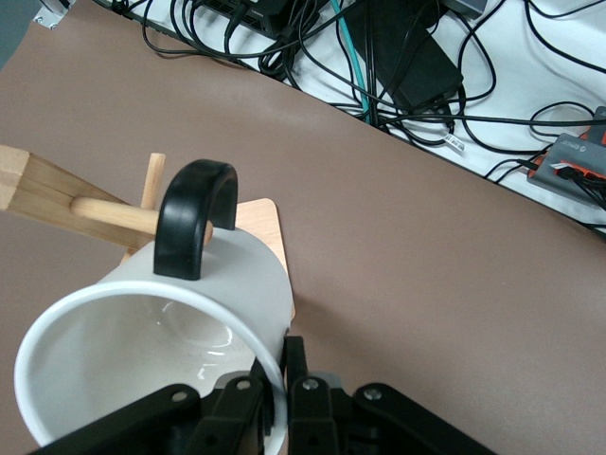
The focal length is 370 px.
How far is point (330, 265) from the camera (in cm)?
46.9
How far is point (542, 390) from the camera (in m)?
0.42
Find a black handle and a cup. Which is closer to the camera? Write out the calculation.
Black handle: at (201, 194), depth: about 12.4 cm
Cup: at (167, 319), depth: about 20.3 cm
Comparison: 12.4 < 20.3
Closer to the camera: black handle
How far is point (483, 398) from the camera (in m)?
0.43
